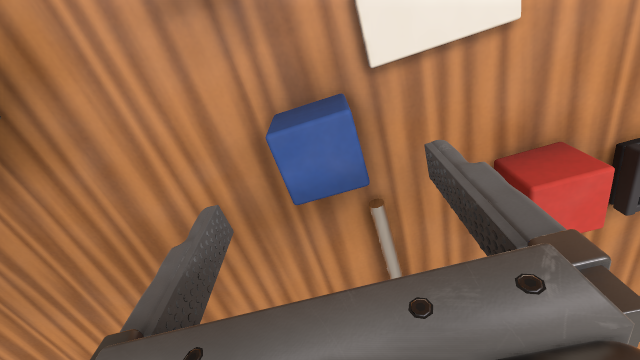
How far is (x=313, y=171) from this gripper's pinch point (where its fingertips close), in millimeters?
40

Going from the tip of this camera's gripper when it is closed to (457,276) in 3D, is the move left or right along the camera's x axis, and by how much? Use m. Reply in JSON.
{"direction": "right", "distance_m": 0.028}

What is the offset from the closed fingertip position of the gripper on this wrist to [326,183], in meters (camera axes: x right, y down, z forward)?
(0.003, -0.003, 0.043)

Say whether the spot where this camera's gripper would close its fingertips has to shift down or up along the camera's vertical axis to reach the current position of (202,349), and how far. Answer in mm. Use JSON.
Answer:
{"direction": "down", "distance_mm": 32}

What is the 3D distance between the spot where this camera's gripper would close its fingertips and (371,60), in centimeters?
10.3

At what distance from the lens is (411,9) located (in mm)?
183

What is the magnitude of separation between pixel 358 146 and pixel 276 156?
0.05 m

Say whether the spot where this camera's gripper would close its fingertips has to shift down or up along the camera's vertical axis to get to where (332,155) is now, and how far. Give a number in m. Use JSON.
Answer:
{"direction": "up", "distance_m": 0.021}

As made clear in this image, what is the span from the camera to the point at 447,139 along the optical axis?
235 mm

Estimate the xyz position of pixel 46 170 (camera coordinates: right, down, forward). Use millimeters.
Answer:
(-226, -8, 241)

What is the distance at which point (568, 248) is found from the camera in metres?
0.07

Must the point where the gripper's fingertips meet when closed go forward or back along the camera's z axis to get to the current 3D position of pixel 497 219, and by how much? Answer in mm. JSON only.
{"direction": "back", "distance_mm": 67}

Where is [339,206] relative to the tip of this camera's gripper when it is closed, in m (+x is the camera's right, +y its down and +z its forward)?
(0.017, 0.018, 0.110)

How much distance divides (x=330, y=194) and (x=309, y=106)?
0.06 m

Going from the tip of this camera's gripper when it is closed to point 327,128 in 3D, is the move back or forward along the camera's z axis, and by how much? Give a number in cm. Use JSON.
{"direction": "forward", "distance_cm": 2.4}

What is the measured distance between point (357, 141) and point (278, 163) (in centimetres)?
5.3

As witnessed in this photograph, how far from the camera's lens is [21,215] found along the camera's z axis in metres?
0.26

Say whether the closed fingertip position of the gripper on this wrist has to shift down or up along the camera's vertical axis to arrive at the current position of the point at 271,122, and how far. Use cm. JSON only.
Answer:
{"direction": "up", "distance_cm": 4.6}

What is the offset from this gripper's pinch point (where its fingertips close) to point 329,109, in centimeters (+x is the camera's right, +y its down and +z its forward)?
(0.5, -5.1, 3.1)

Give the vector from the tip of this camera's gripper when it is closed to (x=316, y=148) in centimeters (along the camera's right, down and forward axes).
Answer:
(-0.3, -2.6, 3.0)
